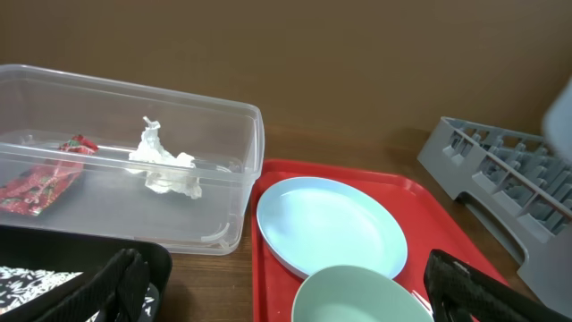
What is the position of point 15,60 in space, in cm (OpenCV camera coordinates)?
(-47.4, -17.7, 50.2)

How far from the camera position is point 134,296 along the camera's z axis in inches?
3.46

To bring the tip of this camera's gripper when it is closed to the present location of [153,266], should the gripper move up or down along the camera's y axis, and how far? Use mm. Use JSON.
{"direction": "down", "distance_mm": 55}

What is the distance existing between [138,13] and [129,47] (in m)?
0.06

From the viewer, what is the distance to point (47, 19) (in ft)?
1.55

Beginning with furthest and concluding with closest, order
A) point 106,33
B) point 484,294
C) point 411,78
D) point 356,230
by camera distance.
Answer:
point 411,78, point 106,33, point 356,230, point 484,294

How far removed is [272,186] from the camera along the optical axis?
396 mm

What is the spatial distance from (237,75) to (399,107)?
0.35 meters

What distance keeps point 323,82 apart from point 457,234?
1.169ft

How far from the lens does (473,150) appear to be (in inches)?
19.26

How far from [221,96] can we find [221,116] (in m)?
0.19

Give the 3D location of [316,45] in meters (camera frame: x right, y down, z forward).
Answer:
(0.056, -0.219, 0.542)

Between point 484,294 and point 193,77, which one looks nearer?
point 484,294

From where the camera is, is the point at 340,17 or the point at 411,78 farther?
the point at 411,78

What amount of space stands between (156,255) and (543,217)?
1.530ft

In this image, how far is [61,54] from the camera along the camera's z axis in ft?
1.65

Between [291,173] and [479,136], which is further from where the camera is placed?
[479,136]

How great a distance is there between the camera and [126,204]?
333 millimetres

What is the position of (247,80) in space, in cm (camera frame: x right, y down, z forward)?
(-7.7, -15.8, 56.5)

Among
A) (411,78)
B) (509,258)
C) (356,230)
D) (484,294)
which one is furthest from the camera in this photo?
(411,78)

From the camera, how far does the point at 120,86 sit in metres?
0.37

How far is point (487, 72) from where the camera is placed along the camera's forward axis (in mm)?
606

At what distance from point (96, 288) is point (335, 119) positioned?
59.1 centimetres

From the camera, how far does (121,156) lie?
0.40 meters

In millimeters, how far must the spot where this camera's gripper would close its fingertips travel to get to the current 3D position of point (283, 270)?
222

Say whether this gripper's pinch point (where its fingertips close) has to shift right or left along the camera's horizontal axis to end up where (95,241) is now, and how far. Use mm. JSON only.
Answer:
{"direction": "left", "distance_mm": 159}

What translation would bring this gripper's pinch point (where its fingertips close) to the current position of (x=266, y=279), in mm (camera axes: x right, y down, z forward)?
(-19, 84, 194)
